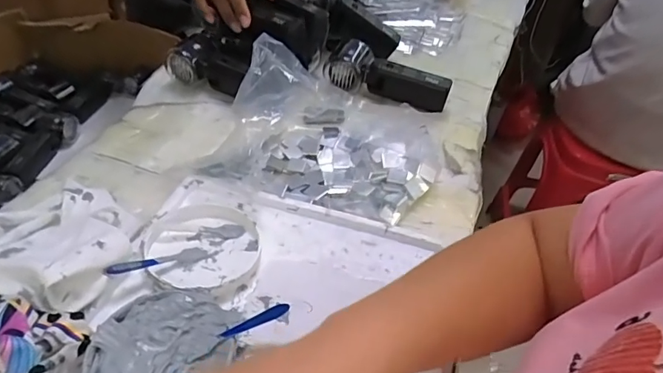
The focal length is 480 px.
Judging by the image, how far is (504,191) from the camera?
59.11 inches

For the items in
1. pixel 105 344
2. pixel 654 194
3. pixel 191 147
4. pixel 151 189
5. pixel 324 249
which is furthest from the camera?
pixel 191 147

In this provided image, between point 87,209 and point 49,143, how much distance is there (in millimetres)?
513

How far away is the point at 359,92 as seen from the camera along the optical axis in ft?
2.131

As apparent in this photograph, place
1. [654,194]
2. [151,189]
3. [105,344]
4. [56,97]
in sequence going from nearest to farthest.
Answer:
[654,194] → [105,344] → [151,189] → [56,97]

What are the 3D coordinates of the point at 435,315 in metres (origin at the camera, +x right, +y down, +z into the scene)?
(0.065, 0.081, 0.301)

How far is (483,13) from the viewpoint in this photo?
2.667 ft

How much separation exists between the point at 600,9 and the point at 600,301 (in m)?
0.988

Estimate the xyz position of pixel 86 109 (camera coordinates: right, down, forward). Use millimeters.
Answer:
(-537, -169, 1040)

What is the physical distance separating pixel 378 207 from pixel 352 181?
0.043m

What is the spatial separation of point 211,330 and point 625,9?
0.981 metres

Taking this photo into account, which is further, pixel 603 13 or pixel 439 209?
pixel 603 13

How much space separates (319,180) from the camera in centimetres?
52.5

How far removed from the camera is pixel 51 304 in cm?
34.8

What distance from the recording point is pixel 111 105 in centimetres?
97.0

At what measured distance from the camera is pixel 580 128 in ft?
3.331

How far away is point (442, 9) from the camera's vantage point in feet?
2.557

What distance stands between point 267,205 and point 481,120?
320 millimetres

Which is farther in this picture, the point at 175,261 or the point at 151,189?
the point at 151,189

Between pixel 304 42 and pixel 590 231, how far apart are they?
42.0 centimetres

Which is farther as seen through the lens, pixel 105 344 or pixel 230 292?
pixel 230 292

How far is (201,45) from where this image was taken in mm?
627

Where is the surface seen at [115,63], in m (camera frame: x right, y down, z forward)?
(-0.468, -0.266, 1.027)
